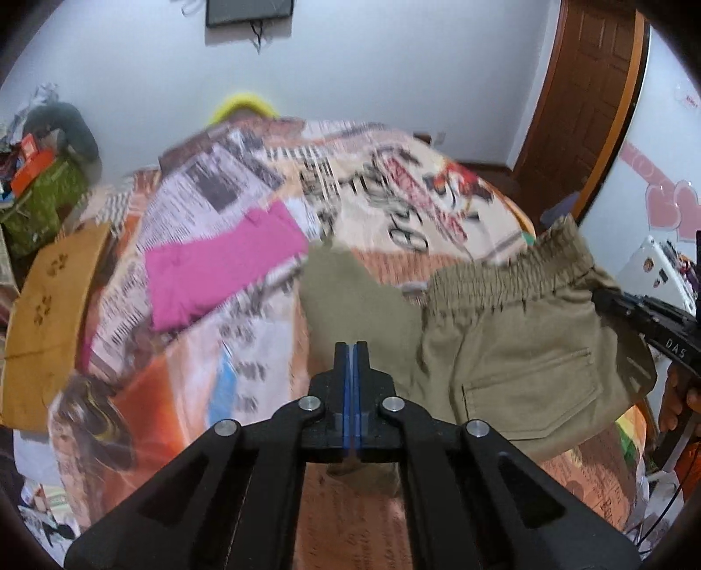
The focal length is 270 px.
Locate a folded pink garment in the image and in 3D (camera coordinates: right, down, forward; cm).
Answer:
(219, 268), at (-18.8, -2.1, 35.2)

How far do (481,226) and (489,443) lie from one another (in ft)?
1.535

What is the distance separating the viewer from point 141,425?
0.186m

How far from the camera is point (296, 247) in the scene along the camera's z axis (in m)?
0.347

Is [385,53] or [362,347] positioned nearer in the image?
[362,347]

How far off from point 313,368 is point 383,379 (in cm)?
15.9

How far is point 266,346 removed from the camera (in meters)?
0.265

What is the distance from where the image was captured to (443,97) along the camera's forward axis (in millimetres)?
1366

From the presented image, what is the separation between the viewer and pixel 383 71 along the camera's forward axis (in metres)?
1.145

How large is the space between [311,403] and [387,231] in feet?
1.079

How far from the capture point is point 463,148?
5.748 feet

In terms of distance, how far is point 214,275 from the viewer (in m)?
0.343

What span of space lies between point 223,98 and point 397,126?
1034 mm

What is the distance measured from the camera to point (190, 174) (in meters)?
0.477

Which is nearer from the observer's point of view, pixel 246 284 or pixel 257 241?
pixel 246 284

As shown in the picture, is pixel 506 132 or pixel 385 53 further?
pixel 506 132

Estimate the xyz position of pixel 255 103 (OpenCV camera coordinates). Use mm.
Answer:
(-481, -891, 1066)

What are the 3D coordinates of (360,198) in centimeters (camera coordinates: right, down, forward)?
(1.5, -13.7, 42.8)

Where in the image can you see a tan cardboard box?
(48, 316)
